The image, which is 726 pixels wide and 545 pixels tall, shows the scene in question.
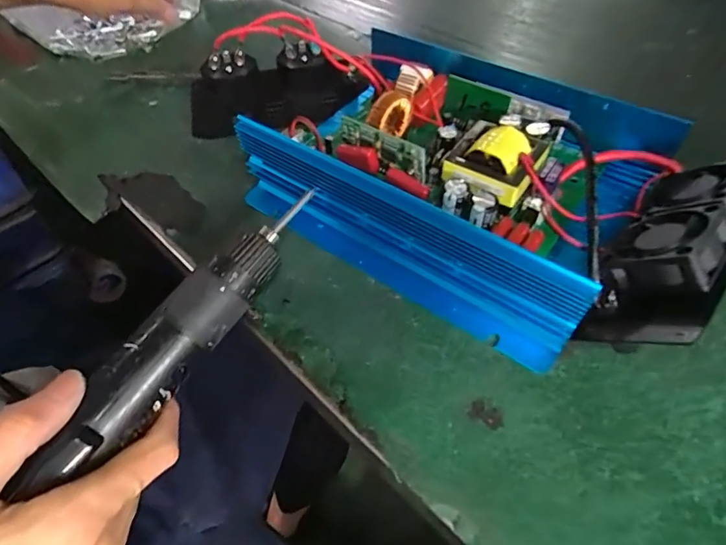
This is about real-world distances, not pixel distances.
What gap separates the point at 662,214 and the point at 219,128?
301mm

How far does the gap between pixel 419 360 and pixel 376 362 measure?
22 mm

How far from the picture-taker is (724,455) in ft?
0.610

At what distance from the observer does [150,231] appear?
293mm

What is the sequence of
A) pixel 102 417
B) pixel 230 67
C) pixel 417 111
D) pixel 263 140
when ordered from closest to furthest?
pixel 102 417 < pixel 263 140 < pixel 417 111 < pixel 230 67

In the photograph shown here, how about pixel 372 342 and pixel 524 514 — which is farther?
pixel 372 342

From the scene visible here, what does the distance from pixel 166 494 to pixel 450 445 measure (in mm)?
276

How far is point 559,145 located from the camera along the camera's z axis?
0.283m

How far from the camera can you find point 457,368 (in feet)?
0.715

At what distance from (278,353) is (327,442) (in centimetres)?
59.9

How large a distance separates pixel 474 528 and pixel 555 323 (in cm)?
9.4

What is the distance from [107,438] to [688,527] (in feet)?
0.799

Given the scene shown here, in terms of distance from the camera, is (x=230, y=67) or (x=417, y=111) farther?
(x=230, y=67)

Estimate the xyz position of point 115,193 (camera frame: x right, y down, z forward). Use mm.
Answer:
(-175, -56, 313)

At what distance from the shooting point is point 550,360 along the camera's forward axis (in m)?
0.216

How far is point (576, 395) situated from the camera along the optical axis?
0.676 feet

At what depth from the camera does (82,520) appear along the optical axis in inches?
6.84

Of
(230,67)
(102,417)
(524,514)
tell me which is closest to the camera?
(524,514)

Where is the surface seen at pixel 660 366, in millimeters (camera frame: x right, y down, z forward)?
(142, 45, 211)

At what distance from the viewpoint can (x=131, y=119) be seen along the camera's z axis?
14.46 inches

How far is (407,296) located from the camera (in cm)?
24.5

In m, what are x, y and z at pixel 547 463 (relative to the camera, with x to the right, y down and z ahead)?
(0.079, 0.082, 0.189)
